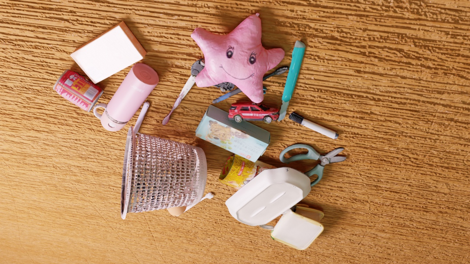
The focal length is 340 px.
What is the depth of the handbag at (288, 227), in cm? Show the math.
Opposite edges: (273, 239), (322, 212)
Actual size across the line of sight ≈ 17.3 cm
Size in the image = √((322 - 273)² + (239 - 212)²) = 56 px
Depth = focal length × actual size / size in the image = 340 × 17.3 / 56 = 105.0 cm
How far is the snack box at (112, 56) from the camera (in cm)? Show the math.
Opposite edges: (81, 69), (135, 37)
Actual size across the line of sight ≈ 14.1 cm
Size in the image = √((135 - 81)² + (69 - 37)²) = 63 px
Depth = focal length × actual size / size in the image = 340 × 14.1 / 63 = 76.1 cm
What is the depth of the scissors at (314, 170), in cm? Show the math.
Opposite edges: (279, 158), (346, 158)
Actual size across the line of sight ≈ 17.5 cm
Size in the image = 346 - 279 = 67 px
Depth = focal length × actual size / size in the image = 340 × 17.5 / 67 = 88.8 cm
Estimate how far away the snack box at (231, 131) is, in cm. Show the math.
Opposite edges: (201, 119), (265, 149)
Actual size across the line of sight ≈ 17.7 cm
Size in the image = √((265 - 201)² + (149 - 119)²) = 71 px
Depth = focal length × actual size / size in the image = 340 × 17.7 / 71 = 84.8 cm
